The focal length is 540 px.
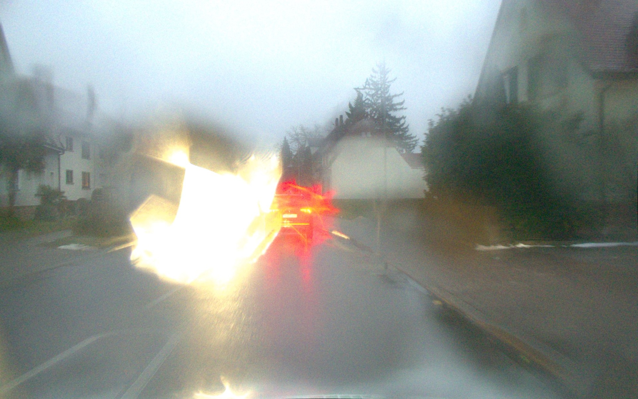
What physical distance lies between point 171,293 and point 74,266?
5.79 metres

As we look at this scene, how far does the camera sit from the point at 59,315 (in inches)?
291

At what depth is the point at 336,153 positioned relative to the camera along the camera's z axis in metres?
63.7

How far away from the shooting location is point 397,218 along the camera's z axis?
933 inches

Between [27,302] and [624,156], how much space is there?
1515 centimetres

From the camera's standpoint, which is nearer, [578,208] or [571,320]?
[571,320]

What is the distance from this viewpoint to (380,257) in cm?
1419

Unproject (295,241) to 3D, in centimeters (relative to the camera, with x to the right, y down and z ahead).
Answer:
(-103, 153, 1908)

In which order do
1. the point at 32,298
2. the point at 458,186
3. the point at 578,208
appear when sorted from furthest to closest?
the point at 458,186 > the point at 578,208 > the point at 32,298

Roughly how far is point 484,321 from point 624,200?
1090 cm

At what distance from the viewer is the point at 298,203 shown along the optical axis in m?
19.2

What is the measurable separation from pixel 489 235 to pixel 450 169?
268 cm

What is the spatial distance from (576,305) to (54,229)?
24.5 m

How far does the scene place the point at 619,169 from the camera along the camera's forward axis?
15.2m

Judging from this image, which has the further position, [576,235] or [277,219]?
[277,219]

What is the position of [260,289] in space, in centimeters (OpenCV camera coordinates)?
(-109, 152, 914)

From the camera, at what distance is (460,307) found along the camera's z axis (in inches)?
299

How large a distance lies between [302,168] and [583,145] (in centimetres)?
5013

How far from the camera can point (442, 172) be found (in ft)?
61.9

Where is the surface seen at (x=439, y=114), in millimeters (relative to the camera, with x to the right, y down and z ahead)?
(3543, -2408, 16535)

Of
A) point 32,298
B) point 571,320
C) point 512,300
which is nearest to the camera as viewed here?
point 571,320

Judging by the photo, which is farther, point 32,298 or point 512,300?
point 32,298

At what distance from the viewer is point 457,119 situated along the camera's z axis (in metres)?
16.2
